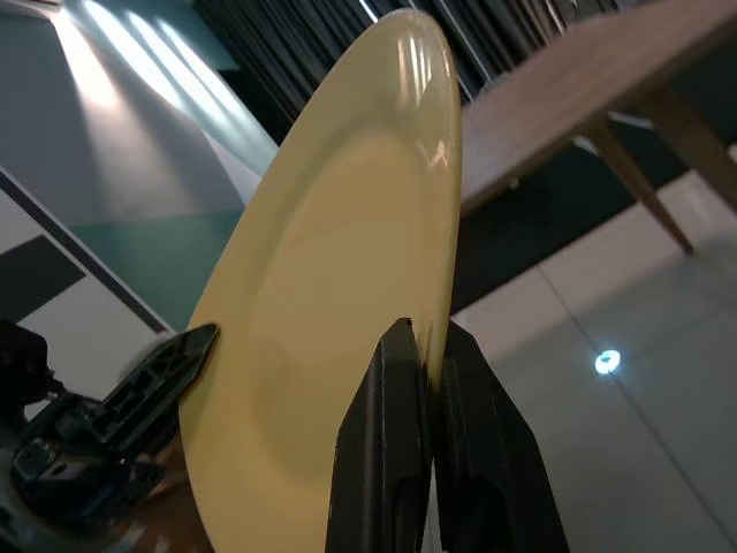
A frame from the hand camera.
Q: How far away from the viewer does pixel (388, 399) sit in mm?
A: The picture puts pixel (388, 399) at a depth of 73 millimeters.
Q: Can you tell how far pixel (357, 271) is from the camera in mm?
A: Pixel (357, 271) has a depth from the camera of 159 millimeters.
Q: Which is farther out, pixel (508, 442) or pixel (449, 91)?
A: Seen from the camera, of pixel (508, 442) and pixel (449, 91) the further one is pixel (449, 91).
